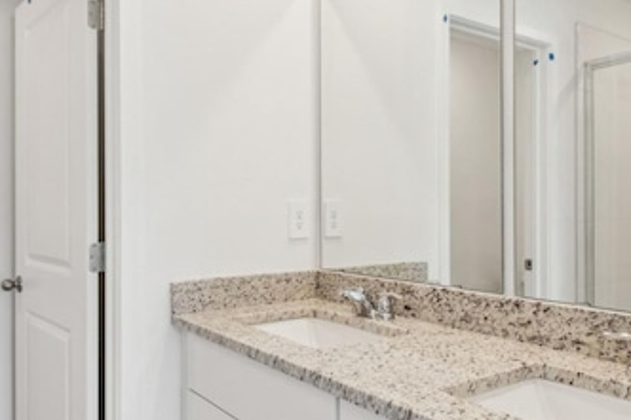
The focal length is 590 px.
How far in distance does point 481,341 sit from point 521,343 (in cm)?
9

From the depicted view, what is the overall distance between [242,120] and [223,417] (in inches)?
35.3

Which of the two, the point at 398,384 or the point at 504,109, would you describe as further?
the point at 504,109

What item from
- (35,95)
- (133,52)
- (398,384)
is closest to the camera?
(398,384)

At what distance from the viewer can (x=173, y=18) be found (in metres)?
1.72

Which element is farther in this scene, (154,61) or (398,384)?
(154,61)

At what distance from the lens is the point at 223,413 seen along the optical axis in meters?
1.50

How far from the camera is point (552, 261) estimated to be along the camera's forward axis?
1.46 meters

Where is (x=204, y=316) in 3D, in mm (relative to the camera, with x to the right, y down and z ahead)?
(-327, 309, 1688)

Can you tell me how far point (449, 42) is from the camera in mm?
1703

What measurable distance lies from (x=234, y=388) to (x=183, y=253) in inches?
18.3

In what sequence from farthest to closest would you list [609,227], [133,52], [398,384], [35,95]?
[35,95]
[133,52]
[609,227]
[398,384]

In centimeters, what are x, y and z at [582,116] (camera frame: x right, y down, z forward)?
(61, -21, 142)

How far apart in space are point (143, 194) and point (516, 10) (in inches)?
43.2

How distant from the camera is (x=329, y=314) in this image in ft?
5.87

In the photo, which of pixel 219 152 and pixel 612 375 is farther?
pixel 219 152

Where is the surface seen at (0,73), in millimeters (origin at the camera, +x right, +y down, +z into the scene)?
(-1289, -559, 2318)

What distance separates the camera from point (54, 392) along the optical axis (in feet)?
6.21

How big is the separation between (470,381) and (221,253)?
919 mm

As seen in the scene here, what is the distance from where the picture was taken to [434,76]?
5.78ft

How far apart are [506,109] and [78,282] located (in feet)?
4.25

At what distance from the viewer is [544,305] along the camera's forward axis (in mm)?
1425

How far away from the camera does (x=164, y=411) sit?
1693mm
